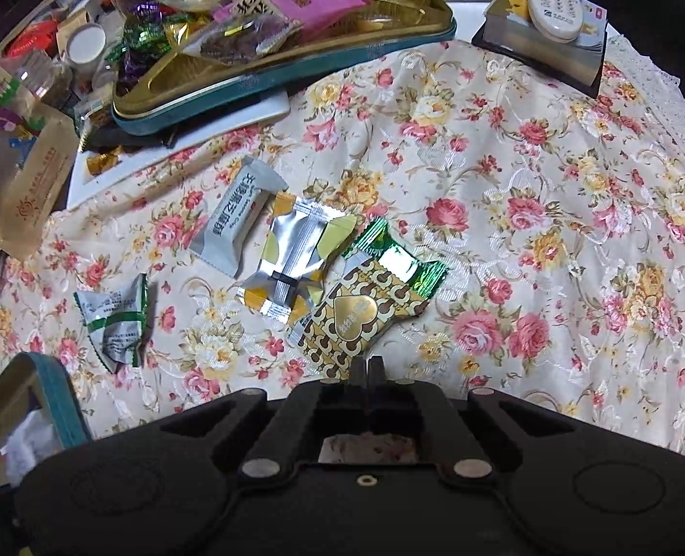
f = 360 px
**Question:** How far away does the point at (x=181, y=75) sit from the point where this was shot?
A: 16 inches
B: 29 inches
C: 9 inches
D: 52 inches
**Answer:** C: 9 inches

**Question:** Distance from camera: which is greater, the point at (x=285, y=534) or the point at (x=142, y=269)?
A: the point at (x=285, y=534)
B: the point at (x=142, y=269)
**Answer:** B: the point at (x=142, y=269)

**Question:** the depth at the point at (x=285, y=22)?
A: 8 inches
B: 5 inches
C: 15 inches
D: 3 inches
**Answer:** A: 8 inches

**Question:** which one is more distant the point at (x=126, y=292) or the point at (x=174, y=156)
A: the point at (x=126, y=292)
B: the point at (x=174, y=156)
**Answer:** B: the point at (x=174, y=156)

